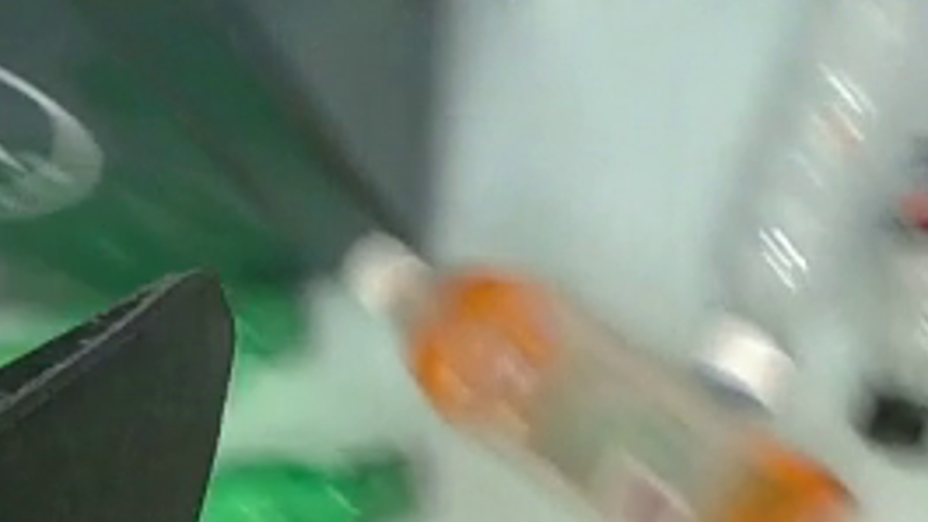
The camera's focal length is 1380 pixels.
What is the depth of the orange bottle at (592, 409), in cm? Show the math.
True size ≈ 5.5 cm
Endpoints: (547, 471), (636, 350)
Apparent size = sqrt((636 - 547)^2 + (471 - 350)^2) = 150 px
Depth = focal length * true size / apparent size = 1380 * 5.5 / 150 = 50.6 cm
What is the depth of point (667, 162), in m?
0.610
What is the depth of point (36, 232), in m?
0.532
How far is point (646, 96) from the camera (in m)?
0.630
